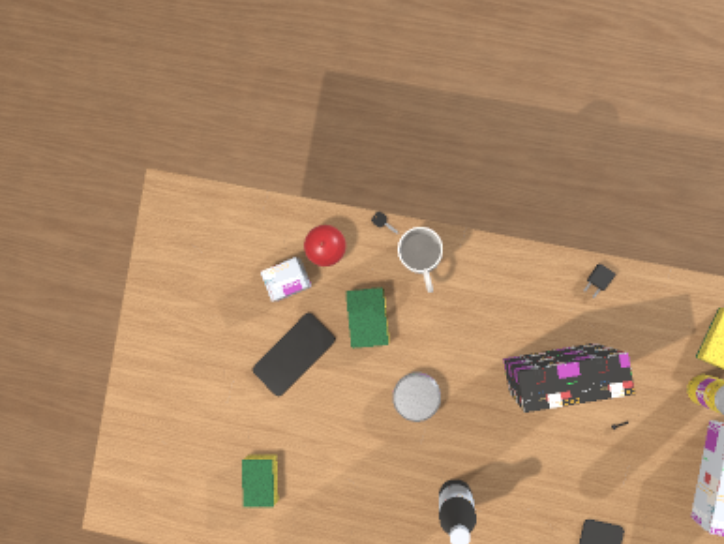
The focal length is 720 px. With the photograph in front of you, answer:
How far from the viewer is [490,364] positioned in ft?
4.196

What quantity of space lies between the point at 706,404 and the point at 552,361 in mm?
283

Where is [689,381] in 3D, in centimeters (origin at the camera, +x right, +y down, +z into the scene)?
(57.1, 19.2, 124.0)

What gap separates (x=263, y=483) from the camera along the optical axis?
1.273 m

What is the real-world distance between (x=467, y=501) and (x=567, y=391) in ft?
0.851

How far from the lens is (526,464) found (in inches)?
49.87

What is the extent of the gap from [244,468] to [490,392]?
1.509 feet

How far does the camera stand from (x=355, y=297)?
49.99 inches

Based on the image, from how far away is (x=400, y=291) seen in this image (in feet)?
4.263

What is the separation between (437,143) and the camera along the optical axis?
2160 millimetres

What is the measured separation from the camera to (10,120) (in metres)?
2.295

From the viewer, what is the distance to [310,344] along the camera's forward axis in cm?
130.4

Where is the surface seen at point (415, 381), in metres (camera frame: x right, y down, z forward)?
(0.094, 0.194, 1.256)

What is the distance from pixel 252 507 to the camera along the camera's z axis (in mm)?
1273

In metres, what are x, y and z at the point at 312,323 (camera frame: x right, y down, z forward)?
(-0.090, 0.095, 1.305)
